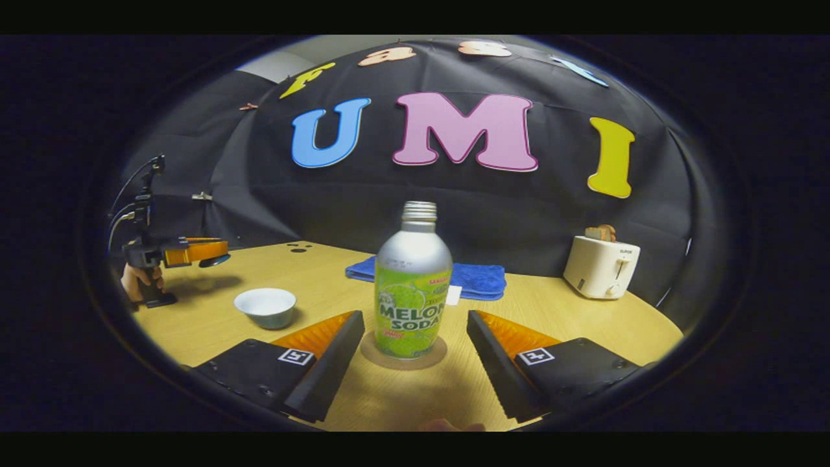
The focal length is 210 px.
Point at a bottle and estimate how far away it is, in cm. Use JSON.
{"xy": [413, 285], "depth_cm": 14.4}
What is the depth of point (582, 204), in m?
0.38
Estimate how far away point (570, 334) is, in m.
0.20
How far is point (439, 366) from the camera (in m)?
0.17
